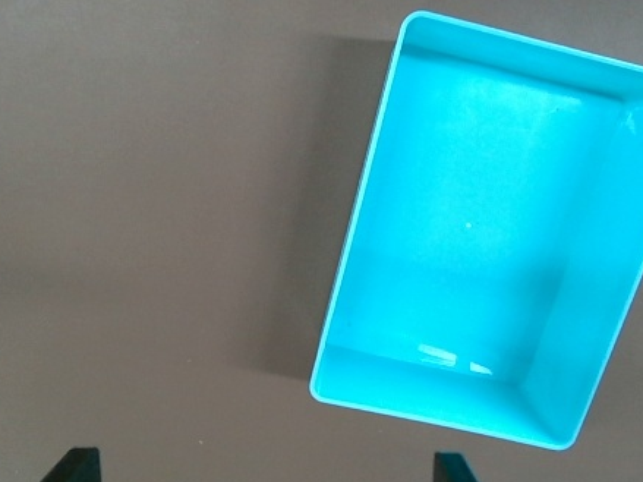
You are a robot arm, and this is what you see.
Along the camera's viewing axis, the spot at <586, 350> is 49.4 cm out.
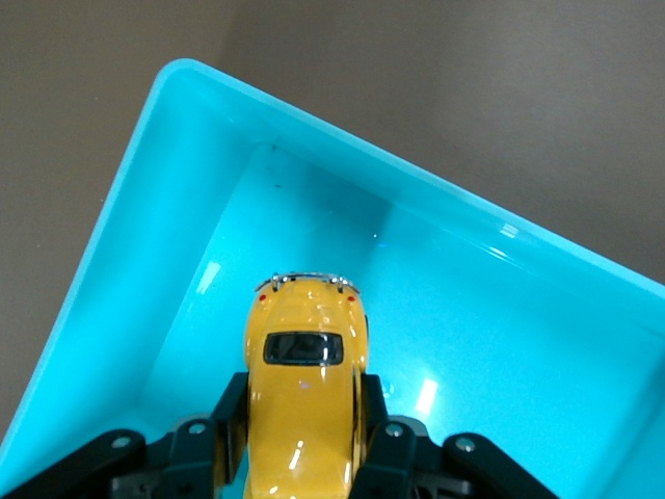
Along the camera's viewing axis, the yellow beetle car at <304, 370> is 13.3 cm out.
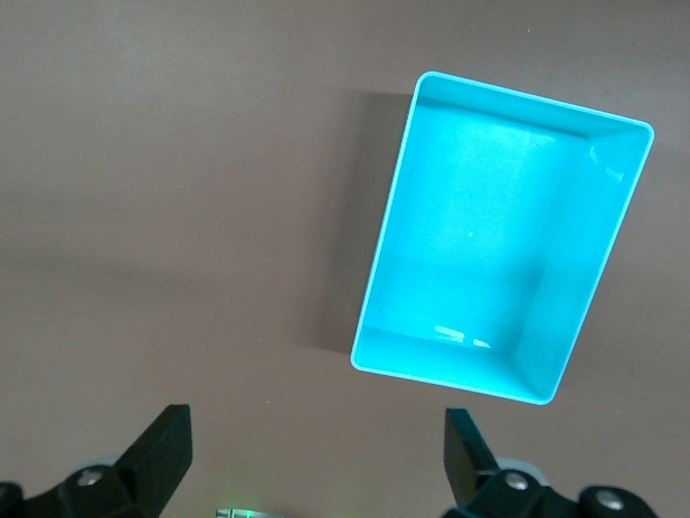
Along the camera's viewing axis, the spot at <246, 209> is 54.8 cm out.
